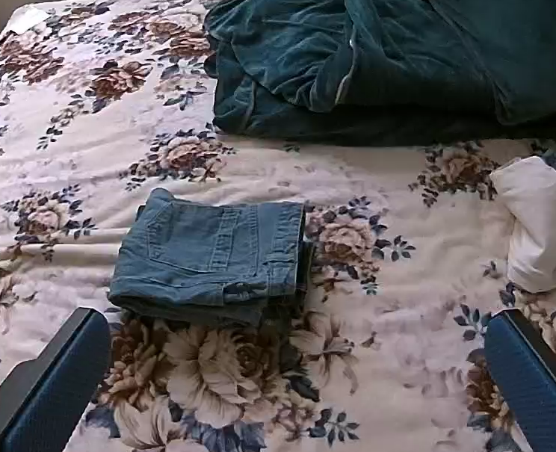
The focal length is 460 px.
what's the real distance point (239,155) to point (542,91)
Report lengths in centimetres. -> 69.8
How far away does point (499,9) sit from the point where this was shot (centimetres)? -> 92.2
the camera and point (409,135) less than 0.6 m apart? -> No.
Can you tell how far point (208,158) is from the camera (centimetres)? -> 100.8
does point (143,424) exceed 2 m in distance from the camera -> No.
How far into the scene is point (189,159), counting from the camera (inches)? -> 39.6
